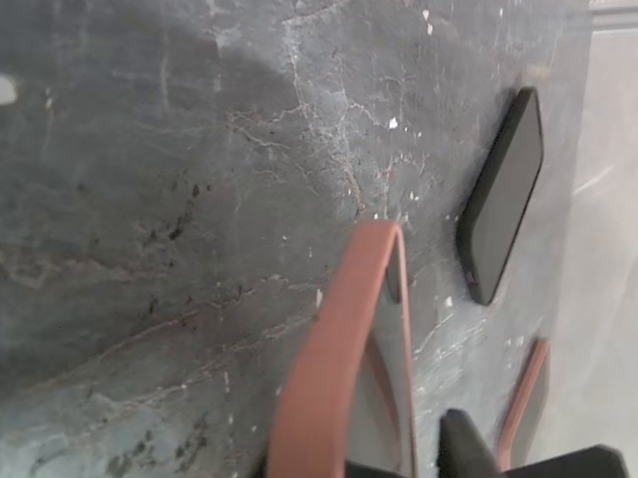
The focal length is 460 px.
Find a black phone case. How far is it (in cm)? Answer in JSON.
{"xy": [525, 98], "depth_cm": 33.4}
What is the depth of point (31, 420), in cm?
8.9
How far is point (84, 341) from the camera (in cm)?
9.6
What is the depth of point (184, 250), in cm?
11.4
